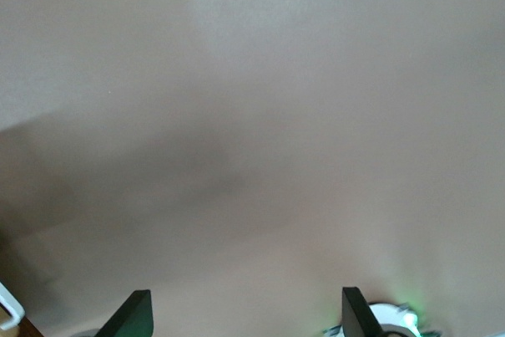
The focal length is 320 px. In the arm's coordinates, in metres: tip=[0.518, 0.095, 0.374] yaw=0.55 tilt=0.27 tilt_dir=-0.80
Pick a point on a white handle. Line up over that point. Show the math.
White handle: pixel (13, 307)
Going straight down, the gripper lands at: (245, 127)
Error right in the image: about -0.317 m
Error up in the image: about -0.200 m
Image right, in the arm's axes = (cos(yaw), sin(yaw)) = (cos(0.55), sin(0.55)) = (0.853, 0.523)
Image up, in the arm's axes = (-sin(yaw), cos(yaw)) = (-0.523, 0.853)
Move = error right * image right + error up * image up = -0.317 * (0.853, 0.523) + (-0.200) * (-0.523, 0.853) = (-0.166, -0.336) m
Target = tip + move = (0.518, 0.095) + (-0.166, -0.336) = (0.352, -0.241) m
Length of the move = sqrt((-0.166)^2 + (-0.336)^2) = 0.375 m
Lined up to begin with (within 0.02 m)? 0.375 >= 0.02, so no
